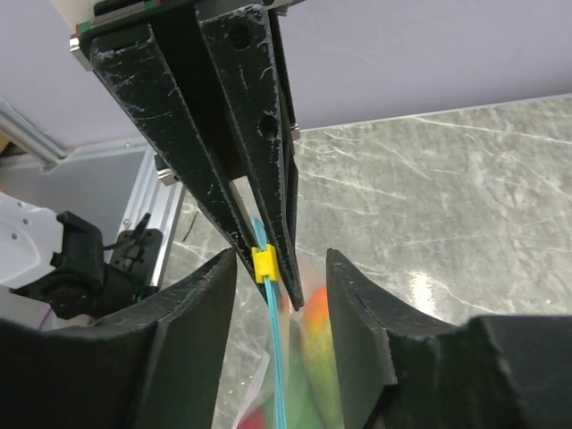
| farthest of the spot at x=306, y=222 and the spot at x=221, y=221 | The spot at x=306, y=222. |
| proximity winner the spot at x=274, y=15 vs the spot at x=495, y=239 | The spot at x=274, y=15. |
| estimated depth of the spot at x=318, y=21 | 41.7 centimetres. |
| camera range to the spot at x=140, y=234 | 49.0 centimetres. |
